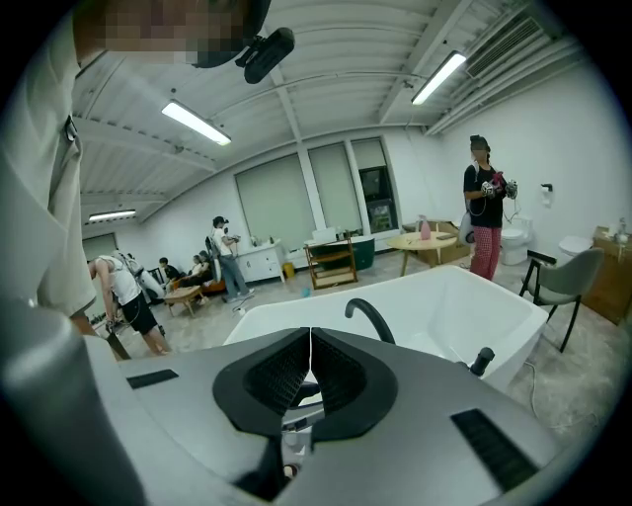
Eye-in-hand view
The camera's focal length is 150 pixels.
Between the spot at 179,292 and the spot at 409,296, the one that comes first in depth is the spot at 409,296.
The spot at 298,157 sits 9.2 feet from the camera.
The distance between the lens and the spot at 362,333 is 3.0 feet.
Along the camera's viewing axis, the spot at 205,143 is 6.1 feet out.
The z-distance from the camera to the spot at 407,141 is 8.2 feet.
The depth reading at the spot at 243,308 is 7.2 feet.
